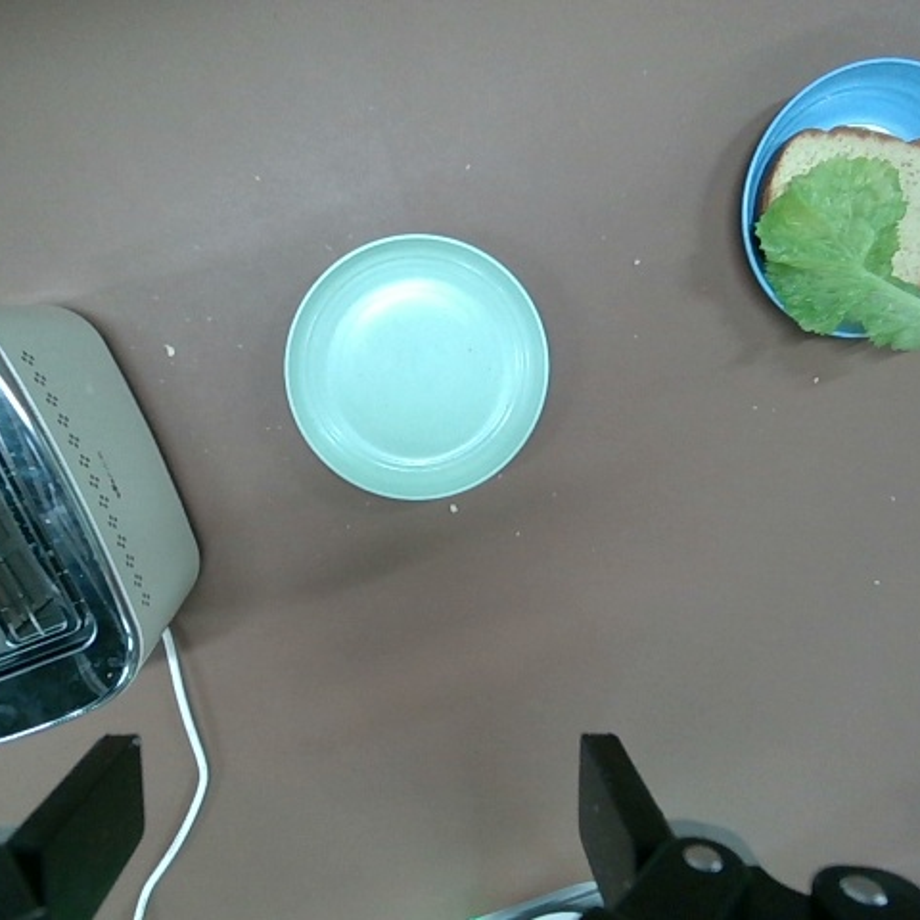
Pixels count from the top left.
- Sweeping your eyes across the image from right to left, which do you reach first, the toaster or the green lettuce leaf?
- The green lettuce leaf.
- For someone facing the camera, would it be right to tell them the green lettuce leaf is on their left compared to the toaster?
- Yes.
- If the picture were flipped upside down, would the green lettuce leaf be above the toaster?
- No.
